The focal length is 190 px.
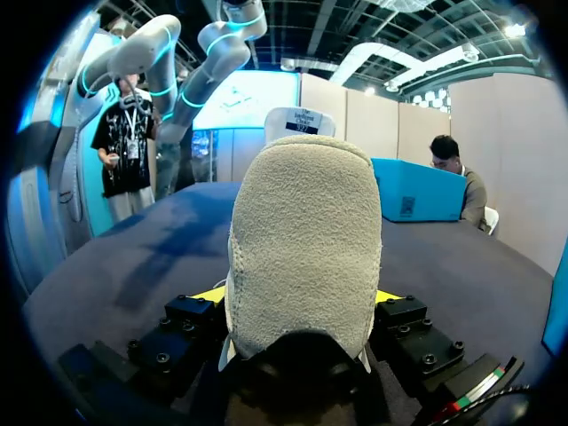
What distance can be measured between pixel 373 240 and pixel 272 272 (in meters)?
0.04

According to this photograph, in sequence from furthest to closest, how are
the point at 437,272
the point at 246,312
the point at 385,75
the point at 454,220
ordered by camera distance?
the point at 385,75, the point at 454,220, the point at 437,272, the point at 246,312

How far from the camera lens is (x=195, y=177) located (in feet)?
6.38

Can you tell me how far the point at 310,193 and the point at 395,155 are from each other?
8.632ft

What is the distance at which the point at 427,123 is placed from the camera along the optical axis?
70.07 inches

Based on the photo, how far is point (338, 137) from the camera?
2.02m

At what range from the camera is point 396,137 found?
2.10 meters

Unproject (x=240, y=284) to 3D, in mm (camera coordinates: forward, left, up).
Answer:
(68, 22, -26)

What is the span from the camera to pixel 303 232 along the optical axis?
69 mm

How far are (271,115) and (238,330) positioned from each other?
19.1 centimetres

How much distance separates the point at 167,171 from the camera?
73.91 inches

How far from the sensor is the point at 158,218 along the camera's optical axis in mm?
334

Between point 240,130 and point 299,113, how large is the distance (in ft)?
6.43

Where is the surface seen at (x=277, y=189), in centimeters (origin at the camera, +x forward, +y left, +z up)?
(7.2, 0.7, 1.1)

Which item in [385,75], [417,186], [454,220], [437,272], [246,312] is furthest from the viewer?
[385,75]

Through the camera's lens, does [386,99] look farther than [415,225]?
Yes

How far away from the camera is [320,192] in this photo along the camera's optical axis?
71 millimetres

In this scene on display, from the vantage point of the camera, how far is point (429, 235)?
31.5 centimetres

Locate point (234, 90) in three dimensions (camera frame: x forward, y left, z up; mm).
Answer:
(1445, 602, 1243)

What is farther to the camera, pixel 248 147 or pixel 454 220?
pixel 248 147

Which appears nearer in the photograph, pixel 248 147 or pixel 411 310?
pixel 411 310

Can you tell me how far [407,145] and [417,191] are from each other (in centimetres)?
226.2

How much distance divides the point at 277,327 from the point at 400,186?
0.40m
